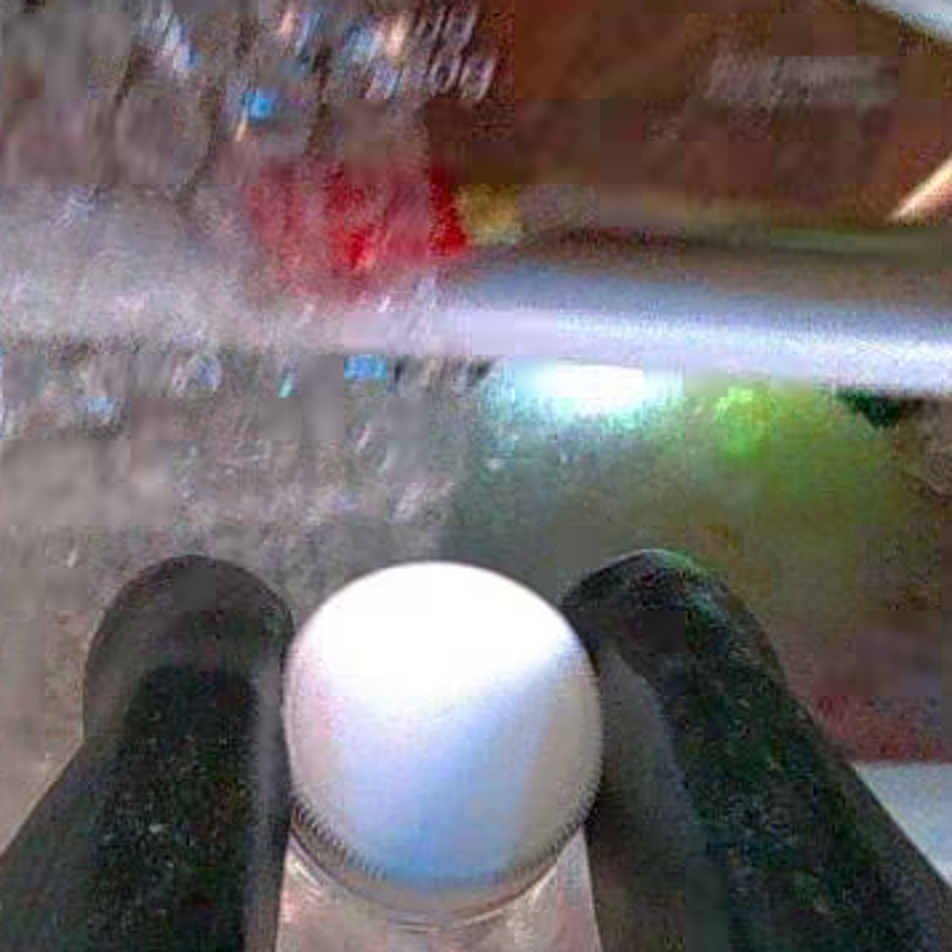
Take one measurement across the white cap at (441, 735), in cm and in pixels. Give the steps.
True span ≈ 2.8 cm
Edges: (441, 564), (441, 910)
Span in the image = 910 − 564 = 346 px
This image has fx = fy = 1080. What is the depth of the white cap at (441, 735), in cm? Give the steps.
Depth = focal length × true span ÷ span in the image = 1080 × 2.8 ÷ 346 = 8.7 cm
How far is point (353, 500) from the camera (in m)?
0.131
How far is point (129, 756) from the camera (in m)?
0.069
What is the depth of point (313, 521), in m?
0.130
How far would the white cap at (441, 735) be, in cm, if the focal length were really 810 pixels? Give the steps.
Depth = focal length × true span ÷ span in the image = 810 × 2.8 ÷ 346 = 6.6 cm
